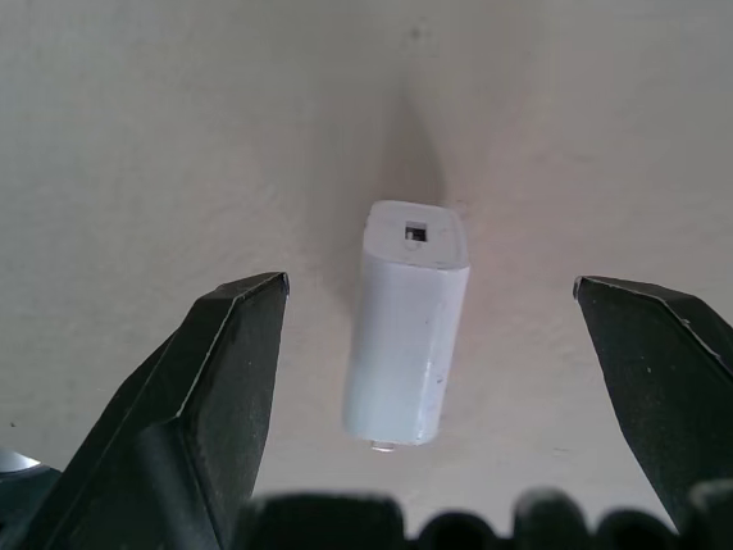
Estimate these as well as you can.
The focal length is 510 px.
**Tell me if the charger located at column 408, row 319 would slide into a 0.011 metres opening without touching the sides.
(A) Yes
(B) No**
(B)

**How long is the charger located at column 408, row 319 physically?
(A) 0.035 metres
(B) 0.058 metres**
(B)

